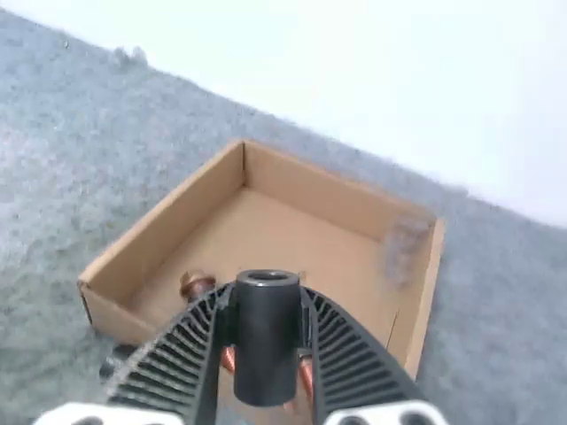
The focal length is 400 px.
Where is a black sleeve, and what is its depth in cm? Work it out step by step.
Pixel: (265, 340)
Opposite edges: (228, 336), (300, 339)
Size in pixels = √((300 - 228)² + (339 - 336)²) = 72 px
Real size ≈ 2.0 cm
Depth = focal length × real size / size in pixels = 400 × 2.0 / 72 = 11.1 cm
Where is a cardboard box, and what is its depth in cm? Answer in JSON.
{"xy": [337, 199], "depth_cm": 27.6}
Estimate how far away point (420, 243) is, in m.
0.248
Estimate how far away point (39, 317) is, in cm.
20.0
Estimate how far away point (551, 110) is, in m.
0.302
